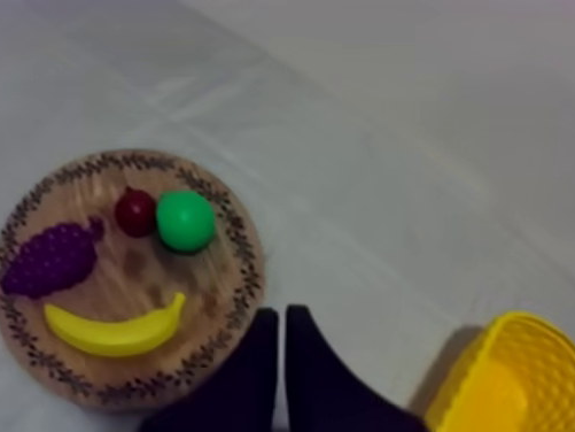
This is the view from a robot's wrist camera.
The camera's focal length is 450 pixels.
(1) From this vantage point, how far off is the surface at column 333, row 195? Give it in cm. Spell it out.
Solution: fifty-five centimetres
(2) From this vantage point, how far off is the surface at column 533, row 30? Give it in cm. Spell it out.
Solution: forty-three centimetres
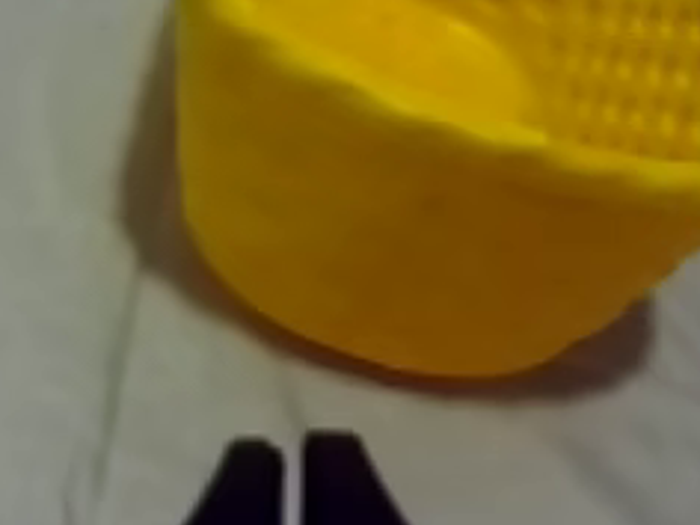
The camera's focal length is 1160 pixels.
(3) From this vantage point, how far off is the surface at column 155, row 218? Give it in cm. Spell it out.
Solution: thirty-six centimetres
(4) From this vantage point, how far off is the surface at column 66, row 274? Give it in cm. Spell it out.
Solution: thirty-three centimetres
